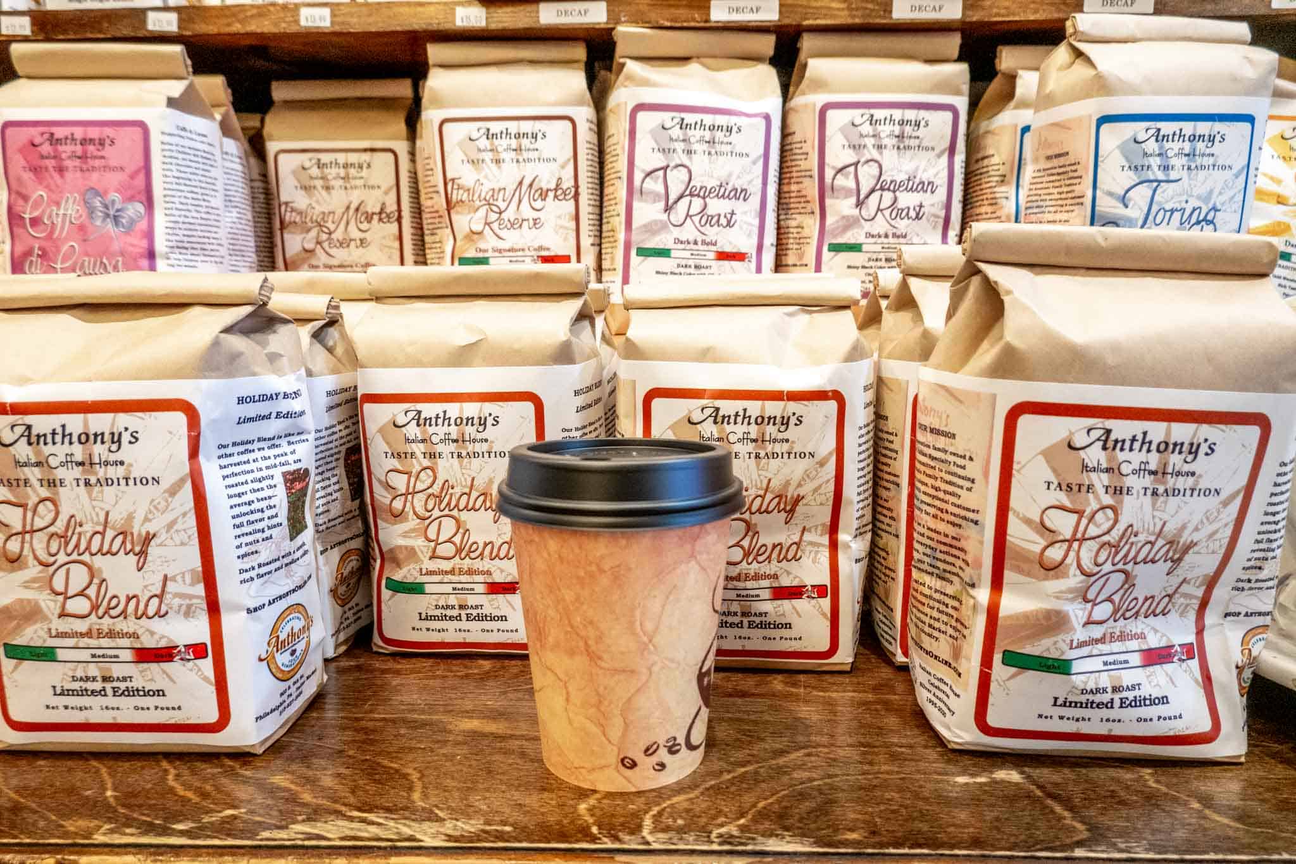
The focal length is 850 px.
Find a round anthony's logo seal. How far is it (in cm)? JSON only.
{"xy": [288, 643], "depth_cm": 37.2}
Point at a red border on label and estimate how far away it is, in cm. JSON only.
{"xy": [1207, 594], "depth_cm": 34.3}
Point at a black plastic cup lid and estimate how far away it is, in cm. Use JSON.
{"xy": [619, 485], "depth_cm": 30.1}
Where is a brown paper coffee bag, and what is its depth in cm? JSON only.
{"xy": [771, 443], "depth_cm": 41.0}
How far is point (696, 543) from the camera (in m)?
0.318
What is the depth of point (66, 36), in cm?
51.3
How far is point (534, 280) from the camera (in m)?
0.431
